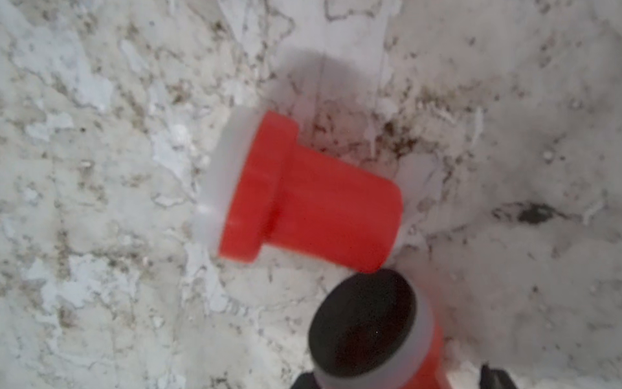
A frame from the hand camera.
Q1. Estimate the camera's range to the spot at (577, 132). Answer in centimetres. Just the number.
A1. 7.6

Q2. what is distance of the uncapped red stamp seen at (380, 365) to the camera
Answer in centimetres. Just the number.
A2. 8.3

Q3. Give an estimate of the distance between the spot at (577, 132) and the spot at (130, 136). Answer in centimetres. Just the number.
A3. 9.5

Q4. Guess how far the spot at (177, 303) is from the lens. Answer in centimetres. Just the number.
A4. 12.2

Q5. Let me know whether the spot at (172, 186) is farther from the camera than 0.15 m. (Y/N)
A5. N

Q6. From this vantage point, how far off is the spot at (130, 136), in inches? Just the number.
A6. 4.1

